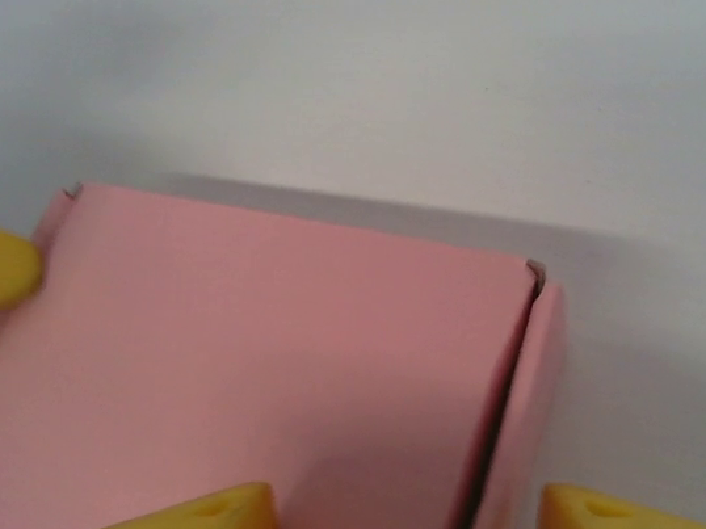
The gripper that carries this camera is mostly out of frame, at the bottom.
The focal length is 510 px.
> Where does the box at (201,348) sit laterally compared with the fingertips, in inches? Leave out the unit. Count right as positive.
-2
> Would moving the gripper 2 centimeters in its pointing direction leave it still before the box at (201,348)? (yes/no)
yes
